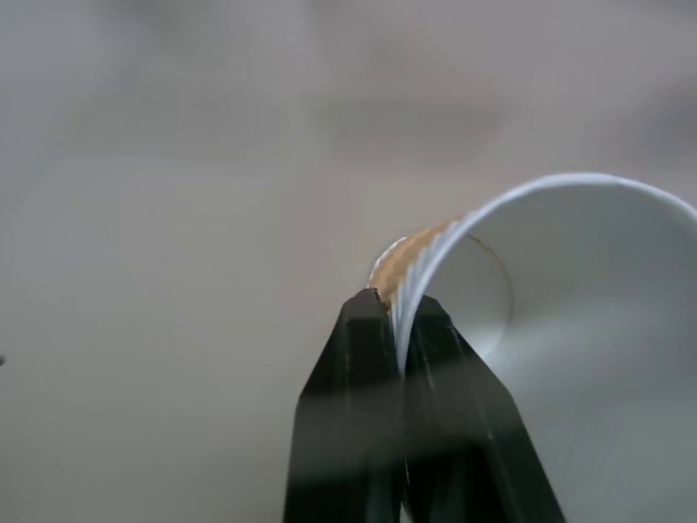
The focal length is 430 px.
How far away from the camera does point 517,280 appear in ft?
0.468

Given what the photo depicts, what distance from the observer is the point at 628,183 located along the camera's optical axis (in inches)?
2.50

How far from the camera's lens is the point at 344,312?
0.249ft

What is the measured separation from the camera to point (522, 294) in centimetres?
14.3

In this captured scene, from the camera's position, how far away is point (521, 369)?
0.137 metres

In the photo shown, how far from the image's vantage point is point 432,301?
76mm

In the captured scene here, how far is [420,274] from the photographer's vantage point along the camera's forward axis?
75 mm

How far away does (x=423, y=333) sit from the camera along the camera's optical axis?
0.070 meters

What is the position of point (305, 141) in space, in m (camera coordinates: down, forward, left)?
(-0.045, 0.159, 0.014)

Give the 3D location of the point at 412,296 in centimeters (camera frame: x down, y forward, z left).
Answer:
(0.6, 7.4, -1.2)

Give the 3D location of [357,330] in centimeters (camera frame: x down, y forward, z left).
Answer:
(1.1, 7.0, -0.2)

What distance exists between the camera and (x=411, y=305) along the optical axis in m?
0.073

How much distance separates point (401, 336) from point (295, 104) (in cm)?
11.5
